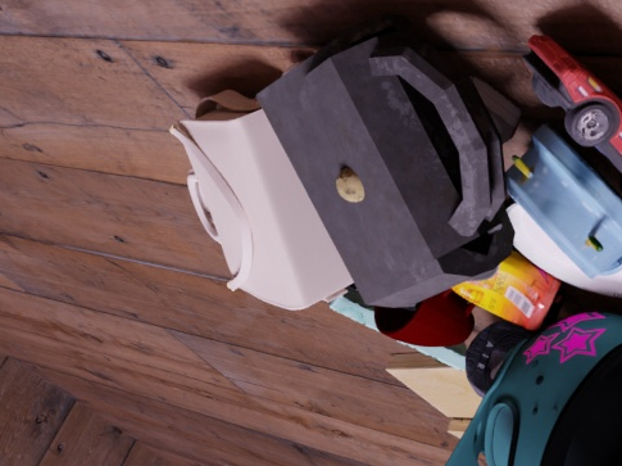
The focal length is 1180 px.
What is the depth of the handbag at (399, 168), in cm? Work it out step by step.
Edges: (340, 42), (464, 282)
Physical size ≈ 19.2 cm
Size in the image = sqrt((464 - 340)^2 + (282 - 42)^2) = 270 px
Depth = focal length * physical size / size in the image = 1180 * 19.2 / 270 = 83.9 cm
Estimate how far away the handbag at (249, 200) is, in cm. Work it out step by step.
Edges: (206, 98), (314, 306)
Physical size ≈ 21.3 cm
Size in the image = sqrt((314 - 206)^2 + (306 - 98)^2) = 234 px
Depth = focal length * physical size / size in the image = 1180 * 21.3 / 234 = 107.4 cm
